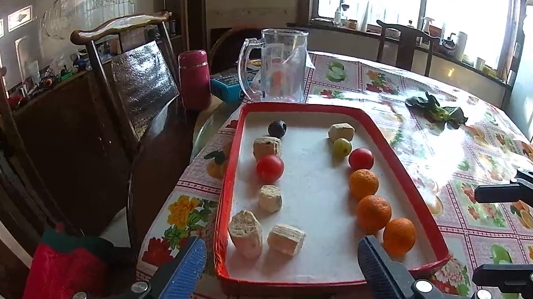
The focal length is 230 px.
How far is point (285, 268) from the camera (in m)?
0.19
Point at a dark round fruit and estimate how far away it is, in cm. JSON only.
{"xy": [277, 129], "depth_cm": 33.2}
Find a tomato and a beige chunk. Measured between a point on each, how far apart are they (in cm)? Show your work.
Tomato: at (270, 166), depth ≈ 25.8 cm
Beige chunk: at (245, 228), depth ≈ 17.9 cm
Difference in the image plane ≈ 5.4 cm
Depth difference = 25.8 - 17.9 = 7.9 cm
Total distance = sqrt(difference in the image plane^2 + depth difference^2) = sqrt(5.4^2 + 7.9^2) = 9.6 cm
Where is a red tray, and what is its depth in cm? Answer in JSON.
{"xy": [325, 265], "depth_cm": 19.2}
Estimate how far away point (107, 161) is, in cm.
95.5
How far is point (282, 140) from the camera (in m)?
0.34
